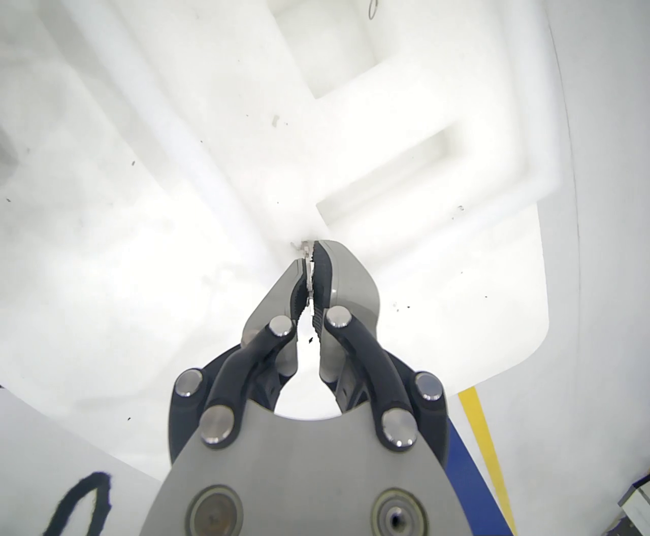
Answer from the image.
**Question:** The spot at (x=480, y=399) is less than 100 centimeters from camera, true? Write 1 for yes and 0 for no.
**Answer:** 0

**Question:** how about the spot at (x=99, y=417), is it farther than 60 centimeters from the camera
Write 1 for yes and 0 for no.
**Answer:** 0

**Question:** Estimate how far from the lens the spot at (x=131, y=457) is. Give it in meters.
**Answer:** Roughly 0.32 meters.

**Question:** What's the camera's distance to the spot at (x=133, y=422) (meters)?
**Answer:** 0.29 meters from the camera.

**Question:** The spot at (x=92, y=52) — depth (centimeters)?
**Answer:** The camera is 14 centimeters from the spot at (x=92, y=52).

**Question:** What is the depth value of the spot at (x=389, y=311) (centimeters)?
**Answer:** About 25 centimeters from the camera.

